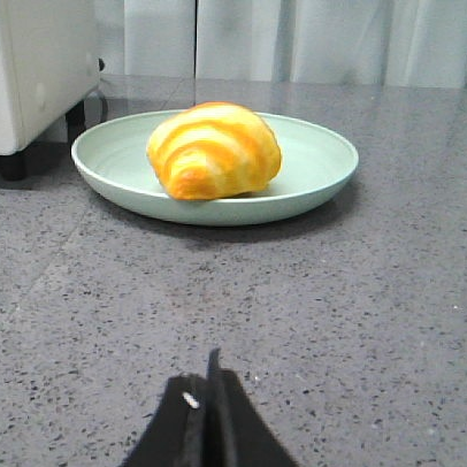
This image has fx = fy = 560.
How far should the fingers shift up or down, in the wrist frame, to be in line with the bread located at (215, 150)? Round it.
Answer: Up: 2 centimetres.
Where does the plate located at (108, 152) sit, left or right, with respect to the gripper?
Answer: Left.
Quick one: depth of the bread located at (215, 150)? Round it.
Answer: Roughly 31 centimetres.
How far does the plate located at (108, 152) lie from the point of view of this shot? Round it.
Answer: Roughly 42 centimetres.
